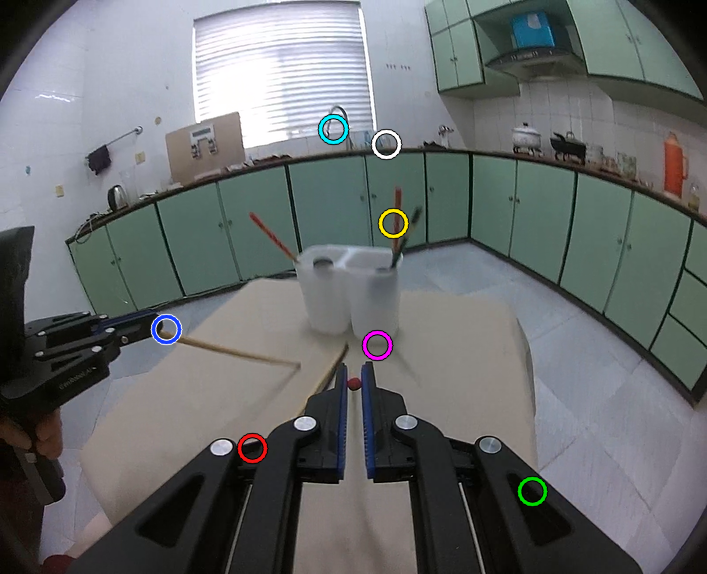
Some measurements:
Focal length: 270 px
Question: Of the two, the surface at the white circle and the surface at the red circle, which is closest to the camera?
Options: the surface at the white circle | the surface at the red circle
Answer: the surface at the red circle

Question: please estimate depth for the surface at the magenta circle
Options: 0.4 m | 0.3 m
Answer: 0.4 m

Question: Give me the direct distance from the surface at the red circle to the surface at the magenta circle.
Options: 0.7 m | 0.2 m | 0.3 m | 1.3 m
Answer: 0.3 m

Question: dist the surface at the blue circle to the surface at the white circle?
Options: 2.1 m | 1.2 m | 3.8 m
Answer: 2.1 m

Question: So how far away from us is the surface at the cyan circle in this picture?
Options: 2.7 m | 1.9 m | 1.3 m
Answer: 1.9 m

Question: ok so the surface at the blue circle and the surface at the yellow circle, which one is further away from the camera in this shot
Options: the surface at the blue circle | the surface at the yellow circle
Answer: the surface at the yellow circle

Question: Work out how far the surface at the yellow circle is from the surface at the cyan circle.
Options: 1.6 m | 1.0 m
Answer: 1.0 m

